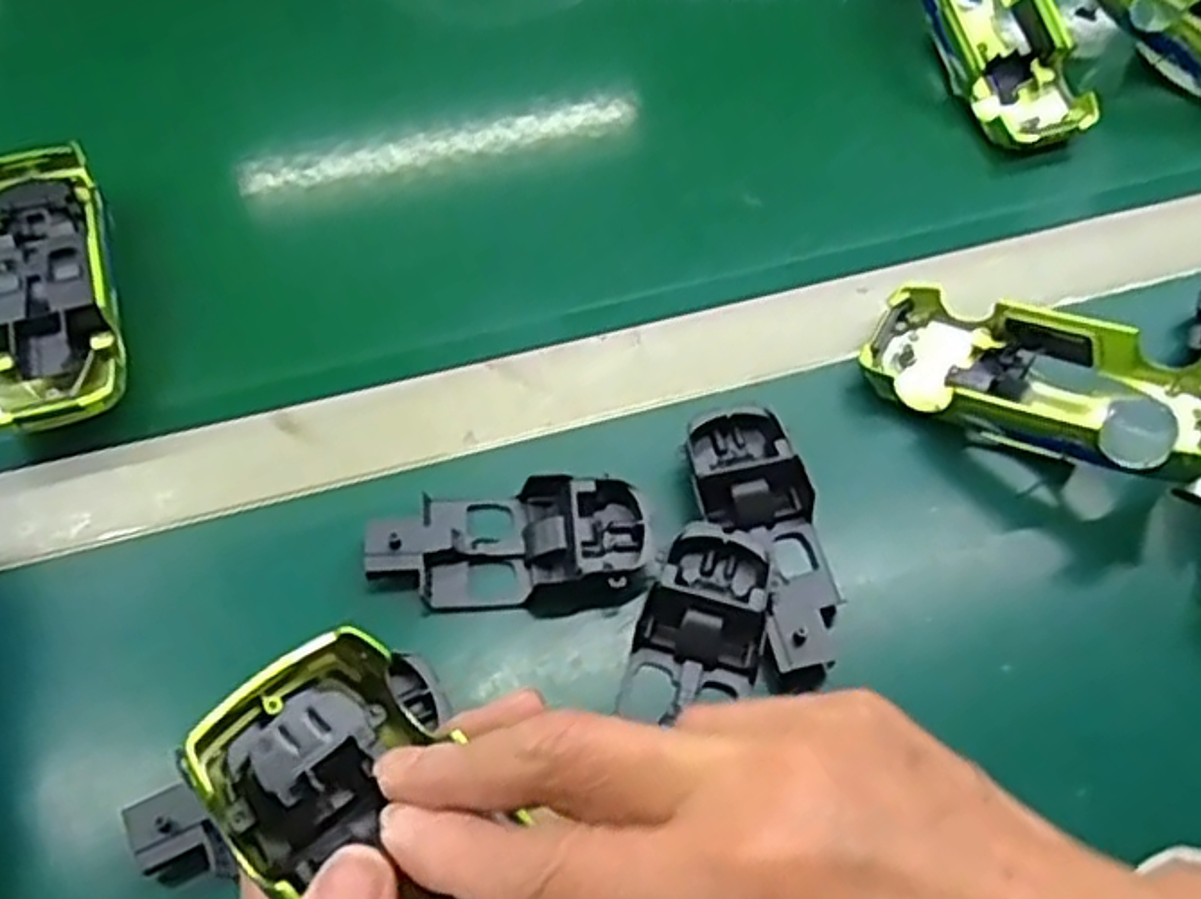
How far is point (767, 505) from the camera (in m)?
0.372
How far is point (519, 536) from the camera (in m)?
0.367
